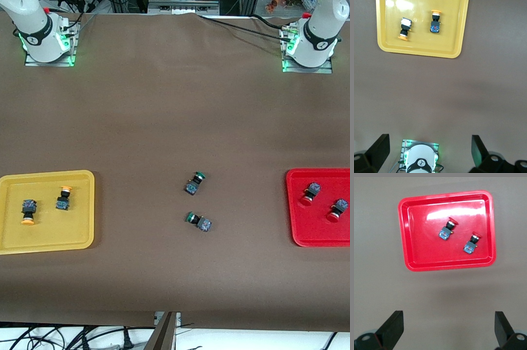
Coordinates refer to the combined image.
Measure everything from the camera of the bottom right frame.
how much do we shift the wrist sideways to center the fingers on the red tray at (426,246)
11.3 cm left or so.

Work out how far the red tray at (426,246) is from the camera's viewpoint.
It's roughly 58.3 cm from the lens.

